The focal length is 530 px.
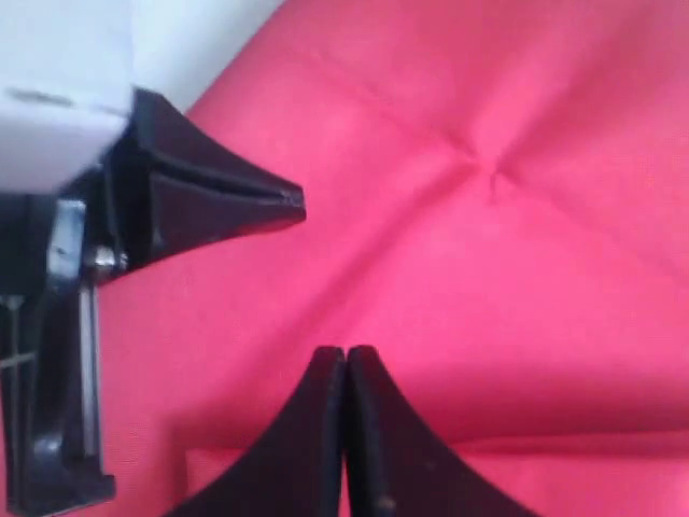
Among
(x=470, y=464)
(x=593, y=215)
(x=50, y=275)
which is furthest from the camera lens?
(x=593, y=215)

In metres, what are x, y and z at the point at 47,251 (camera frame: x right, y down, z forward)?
(-0.068, 0.003, 0.124)

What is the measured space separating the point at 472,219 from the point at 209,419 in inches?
5.29

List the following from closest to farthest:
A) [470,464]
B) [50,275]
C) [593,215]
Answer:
[50,275], [470,464], [593,215]

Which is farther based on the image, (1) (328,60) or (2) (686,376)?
(1) (328,60)

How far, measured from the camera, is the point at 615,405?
20.5 cm

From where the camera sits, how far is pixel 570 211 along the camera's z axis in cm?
22.7

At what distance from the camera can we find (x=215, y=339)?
217 millimetres

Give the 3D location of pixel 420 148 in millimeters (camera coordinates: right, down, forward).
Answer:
(34, -39, 233)

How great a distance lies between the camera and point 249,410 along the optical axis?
0.688 feet

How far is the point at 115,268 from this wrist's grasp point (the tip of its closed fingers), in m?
0.07

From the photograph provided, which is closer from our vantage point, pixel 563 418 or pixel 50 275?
pixel 50 275

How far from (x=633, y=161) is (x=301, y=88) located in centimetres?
15.0

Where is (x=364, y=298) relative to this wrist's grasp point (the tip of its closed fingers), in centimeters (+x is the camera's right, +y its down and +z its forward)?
(0.8, -0.8, 9.8)

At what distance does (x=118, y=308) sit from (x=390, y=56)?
0.535 feet

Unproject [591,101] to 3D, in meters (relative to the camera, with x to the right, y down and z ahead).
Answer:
(0.108, -0.059, 0.232)

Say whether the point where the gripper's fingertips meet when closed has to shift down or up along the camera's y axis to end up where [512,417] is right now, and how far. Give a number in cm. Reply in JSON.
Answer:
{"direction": "down", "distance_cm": 3.6}

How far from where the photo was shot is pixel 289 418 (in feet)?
0.28

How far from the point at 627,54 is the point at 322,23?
0.14 metres

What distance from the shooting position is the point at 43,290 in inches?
4.86

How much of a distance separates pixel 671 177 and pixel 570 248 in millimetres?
54

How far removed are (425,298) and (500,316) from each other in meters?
0.03

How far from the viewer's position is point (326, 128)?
9.40 inches

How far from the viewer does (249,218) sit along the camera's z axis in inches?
6.29

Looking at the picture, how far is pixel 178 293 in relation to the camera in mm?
223

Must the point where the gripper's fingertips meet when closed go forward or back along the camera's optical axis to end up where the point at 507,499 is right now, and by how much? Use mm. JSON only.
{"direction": "back", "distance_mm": 55}

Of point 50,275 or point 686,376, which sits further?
point 686,376
